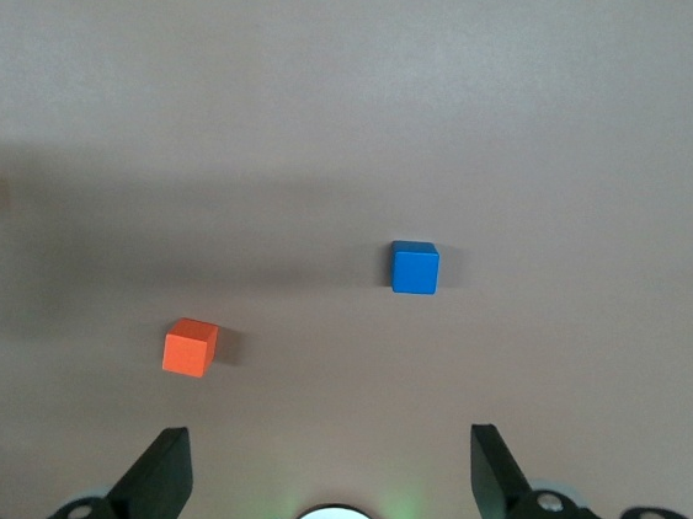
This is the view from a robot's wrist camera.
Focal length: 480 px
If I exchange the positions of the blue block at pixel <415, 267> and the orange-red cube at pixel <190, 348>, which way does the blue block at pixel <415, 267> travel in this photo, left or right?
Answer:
left
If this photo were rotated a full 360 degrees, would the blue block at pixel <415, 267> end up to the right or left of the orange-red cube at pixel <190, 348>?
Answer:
right
